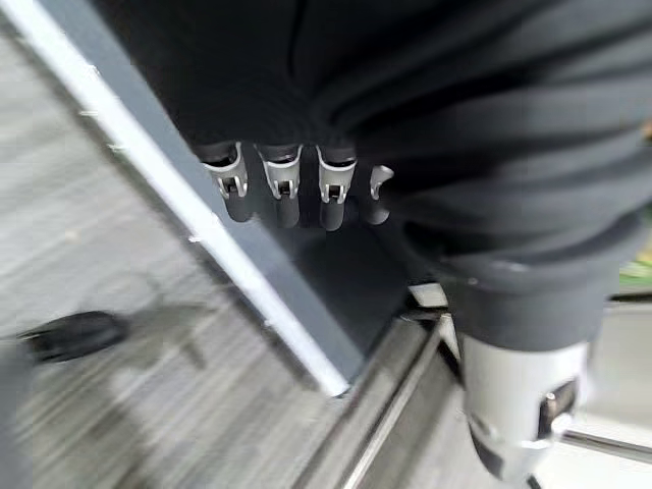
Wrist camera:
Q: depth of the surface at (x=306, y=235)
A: 23.9 inches.
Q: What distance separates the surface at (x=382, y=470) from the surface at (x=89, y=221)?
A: 33.1 inches.
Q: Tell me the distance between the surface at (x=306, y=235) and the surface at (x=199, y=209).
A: 7.6 inches.
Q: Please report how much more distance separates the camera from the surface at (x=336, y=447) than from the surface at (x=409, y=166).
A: 27.0 inches.
